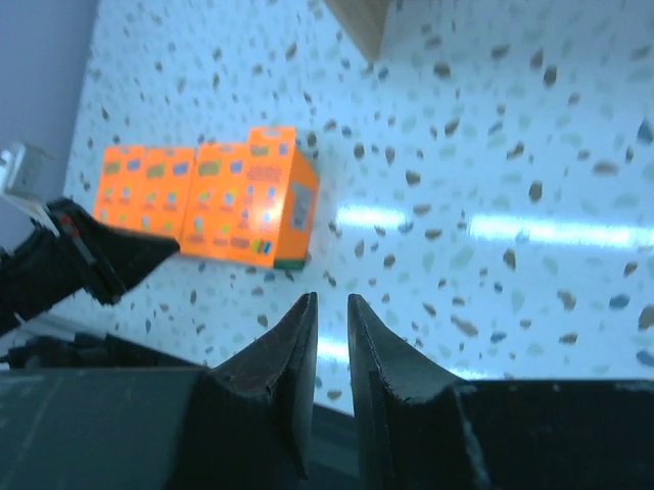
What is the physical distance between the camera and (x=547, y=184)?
394 mm

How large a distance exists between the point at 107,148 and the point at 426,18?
518mm

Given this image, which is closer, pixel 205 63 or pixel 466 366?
pixel 466 366

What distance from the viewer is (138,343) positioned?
2.044 ft

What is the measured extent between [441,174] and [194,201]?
32.4 cm

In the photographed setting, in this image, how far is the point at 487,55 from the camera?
0.433 metres

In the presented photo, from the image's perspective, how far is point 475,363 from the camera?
40.5 centimetres

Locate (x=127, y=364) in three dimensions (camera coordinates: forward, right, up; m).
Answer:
(0.613, -0.320, -0.175)

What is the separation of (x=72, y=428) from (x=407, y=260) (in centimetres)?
43.0

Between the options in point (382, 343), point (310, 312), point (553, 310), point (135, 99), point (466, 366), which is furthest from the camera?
point (135, 99)

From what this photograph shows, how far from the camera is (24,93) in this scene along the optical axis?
0.727 m

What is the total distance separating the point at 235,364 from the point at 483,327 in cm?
37.1

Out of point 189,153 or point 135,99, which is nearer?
point 189,153

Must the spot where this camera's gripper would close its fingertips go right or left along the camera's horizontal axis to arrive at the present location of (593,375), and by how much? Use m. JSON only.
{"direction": "right", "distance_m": 0.023}

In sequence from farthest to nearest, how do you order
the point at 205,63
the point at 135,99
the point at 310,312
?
the point at 135,99 → the point at 205,63 → the point at 310,312

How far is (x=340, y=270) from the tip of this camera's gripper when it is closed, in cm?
33.4

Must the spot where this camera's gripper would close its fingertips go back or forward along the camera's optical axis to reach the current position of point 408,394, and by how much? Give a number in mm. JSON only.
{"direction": "back", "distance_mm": 108}

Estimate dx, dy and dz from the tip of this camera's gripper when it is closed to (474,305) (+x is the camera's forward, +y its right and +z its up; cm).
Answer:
(26.2, 14.5, -3.8)

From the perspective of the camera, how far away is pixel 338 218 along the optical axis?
1.615 ft

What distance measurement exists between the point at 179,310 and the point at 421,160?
0.404 meters

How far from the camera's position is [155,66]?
677mm

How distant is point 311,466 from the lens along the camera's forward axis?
1.527 feet

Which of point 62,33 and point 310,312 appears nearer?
point 310,312

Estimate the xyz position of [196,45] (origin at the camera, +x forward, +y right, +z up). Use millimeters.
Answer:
(638, -222, 330)

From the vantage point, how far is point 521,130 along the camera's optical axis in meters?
0.410

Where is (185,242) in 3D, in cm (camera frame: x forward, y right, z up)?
(54.1, -20.2, 1.2)

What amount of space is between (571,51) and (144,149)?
0.564m
